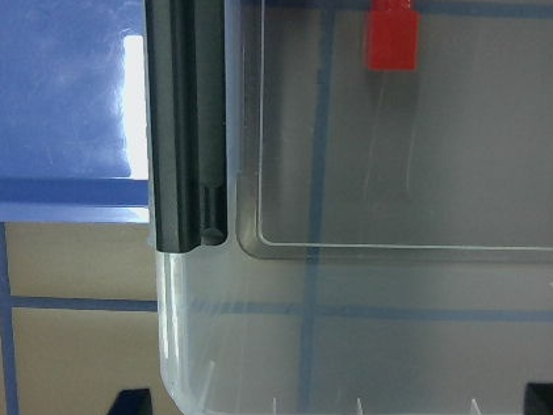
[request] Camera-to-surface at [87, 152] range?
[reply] 45.0 centimetres.
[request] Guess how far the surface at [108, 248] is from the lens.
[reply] 47.4 centimetres.
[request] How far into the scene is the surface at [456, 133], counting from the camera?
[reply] 44.7 centimetres.
